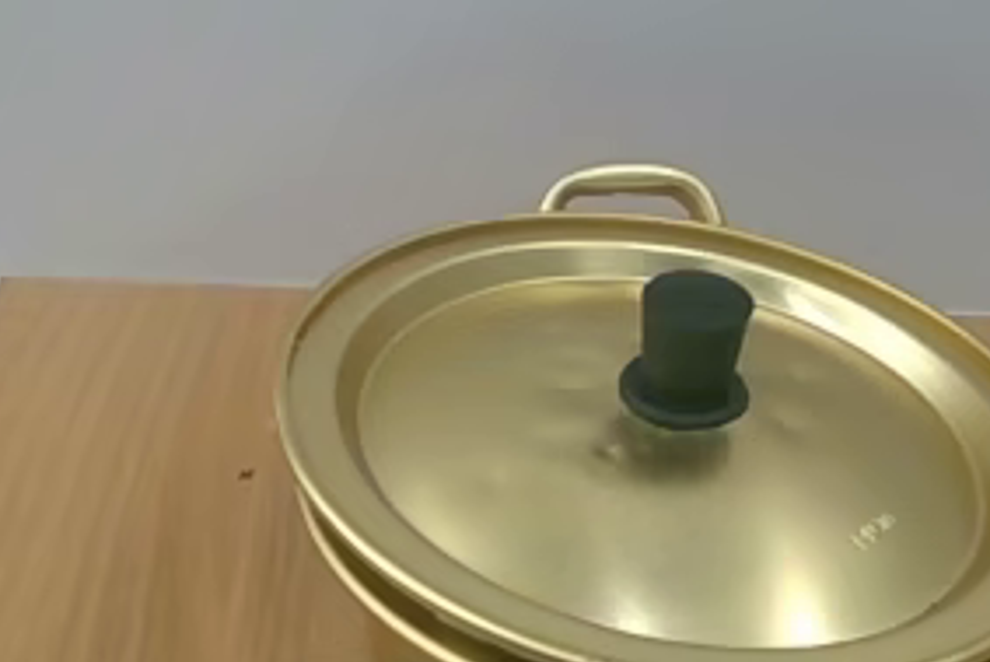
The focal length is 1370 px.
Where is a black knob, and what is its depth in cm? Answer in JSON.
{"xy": [680, 387], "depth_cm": 27.9}
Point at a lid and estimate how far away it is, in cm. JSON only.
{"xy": [662, 457], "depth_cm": 27.5}
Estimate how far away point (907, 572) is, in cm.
25.6
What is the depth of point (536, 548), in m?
0.255
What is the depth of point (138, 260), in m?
0.485
